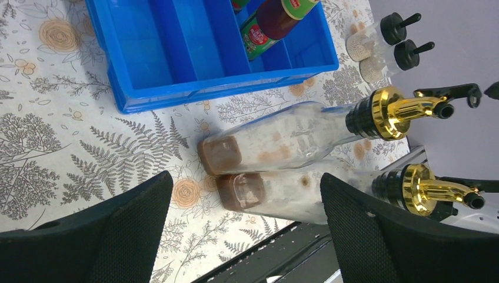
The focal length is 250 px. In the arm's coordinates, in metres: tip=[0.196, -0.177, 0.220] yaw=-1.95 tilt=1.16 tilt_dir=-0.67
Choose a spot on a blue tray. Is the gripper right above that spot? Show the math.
Blue tray: at (170, 41)
Spot straight below the gripper: (159, 186)
Offset right in the image: about -0.005 m, after correcting for the viewing angle (in raw pixels, the point is right of the landing spot)
Offset up in the image: about 0.188 m
Image right, in the arm's axes = (cos(yaw), sin(yaw)) = (cos(-1.95), sin(-1.95)) = (-0.370, -0.929)
Image up, in the arm's axes = (-sin(yaw), cos(yaw)) = (0.929, -0.370)
Move = offset right * image right + offset up * image up = -0.005 * (-0.370, -0.929) + 0.188 * (0.929, -0.370) = (0.177, -0.065) m
New position = tip + move = (0.196, -0.177) + (0.177, -0.065) = (0.373, -0.242) m
Distance to move = sqrt(0.177^2 + (-0.065)^2) = 0.189 m
Lined up (within 0.02 m)? 0.189 >= 0.02, so no
